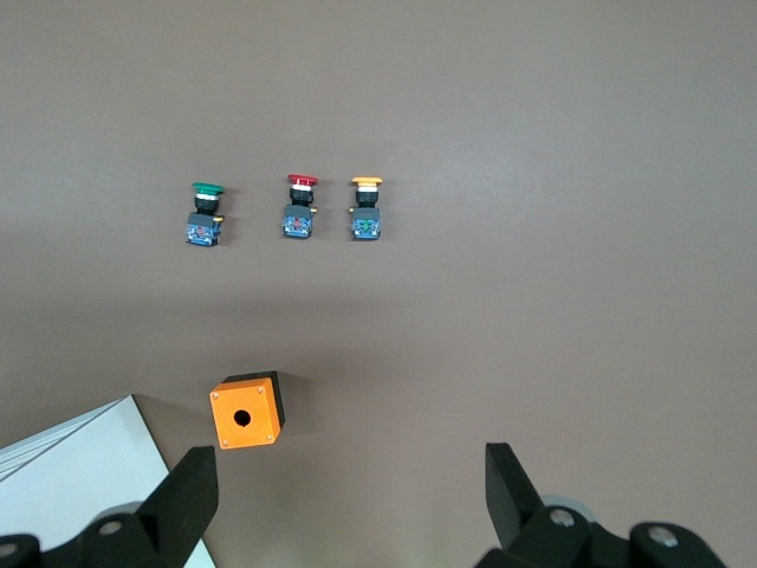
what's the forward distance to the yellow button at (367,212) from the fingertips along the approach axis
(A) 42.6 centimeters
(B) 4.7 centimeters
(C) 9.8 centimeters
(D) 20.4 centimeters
A
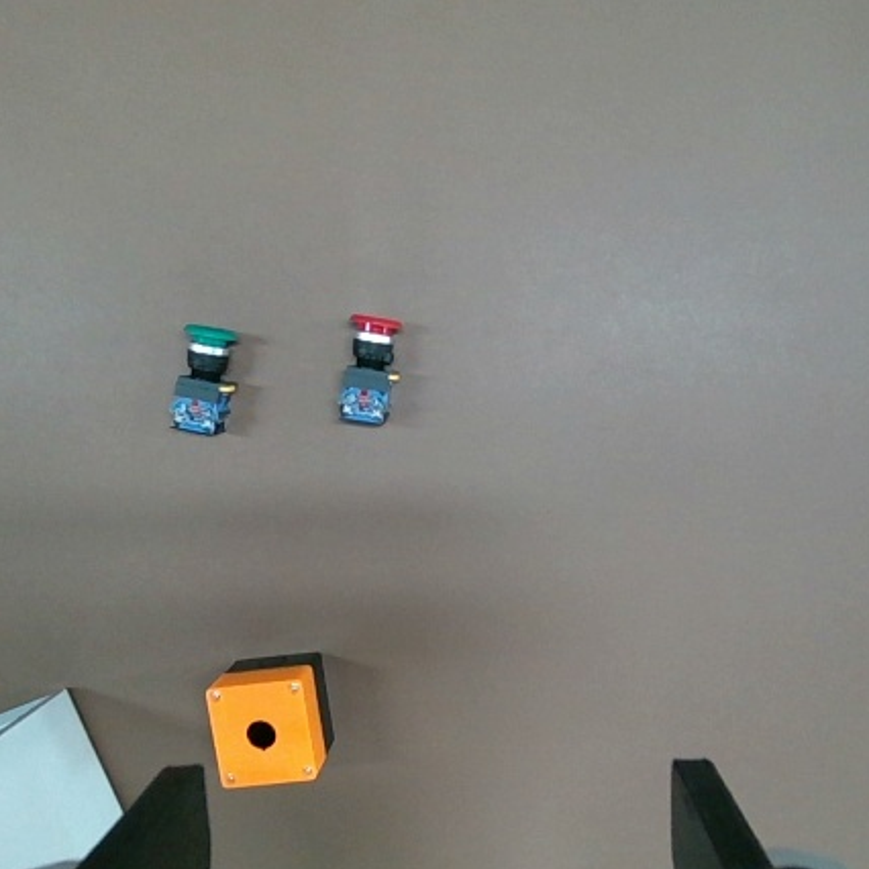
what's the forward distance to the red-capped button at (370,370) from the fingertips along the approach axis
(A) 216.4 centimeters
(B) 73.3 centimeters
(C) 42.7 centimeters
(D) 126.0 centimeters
C
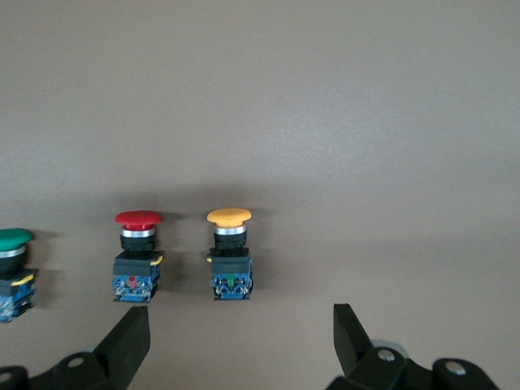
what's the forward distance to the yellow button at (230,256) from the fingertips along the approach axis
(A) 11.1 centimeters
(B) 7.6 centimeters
A
